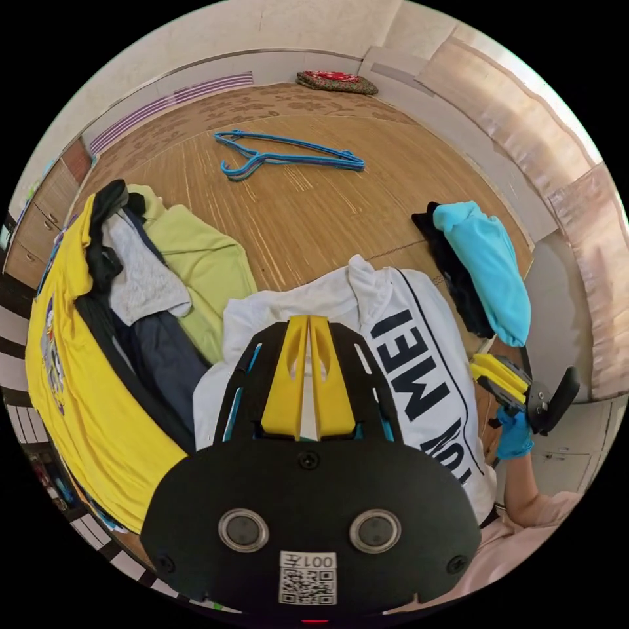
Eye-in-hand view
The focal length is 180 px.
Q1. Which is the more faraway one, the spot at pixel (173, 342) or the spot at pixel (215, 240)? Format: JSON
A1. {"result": "spot at pixel (215, 240)"}

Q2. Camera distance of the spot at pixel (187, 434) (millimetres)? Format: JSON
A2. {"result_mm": 170}

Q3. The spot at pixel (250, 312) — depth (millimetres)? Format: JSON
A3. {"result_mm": 233}

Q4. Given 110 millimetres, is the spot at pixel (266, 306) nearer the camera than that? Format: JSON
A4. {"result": false}

